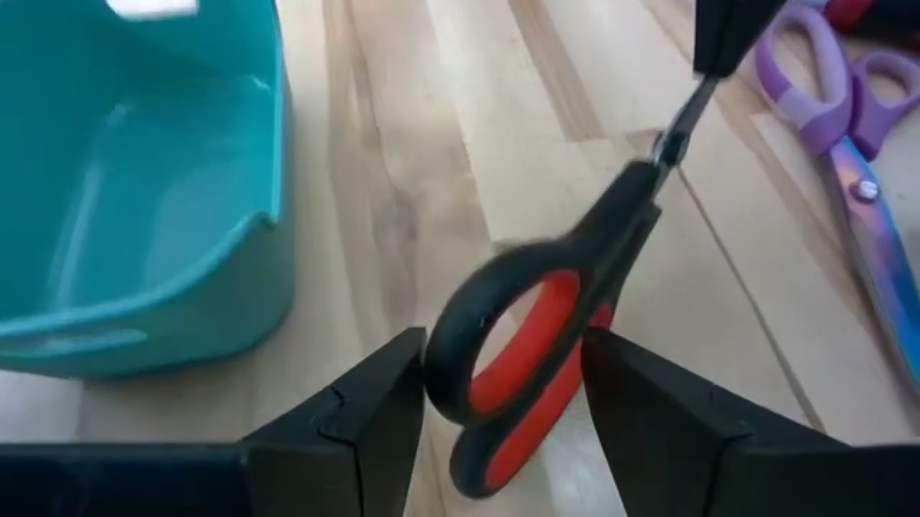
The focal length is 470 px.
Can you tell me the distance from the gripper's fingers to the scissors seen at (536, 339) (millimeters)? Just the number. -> 7
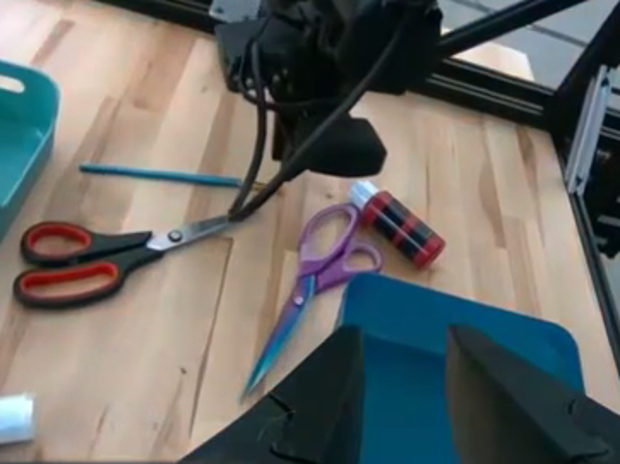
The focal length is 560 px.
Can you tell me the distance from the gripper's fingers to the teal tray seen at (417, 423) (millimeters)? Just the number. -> 328
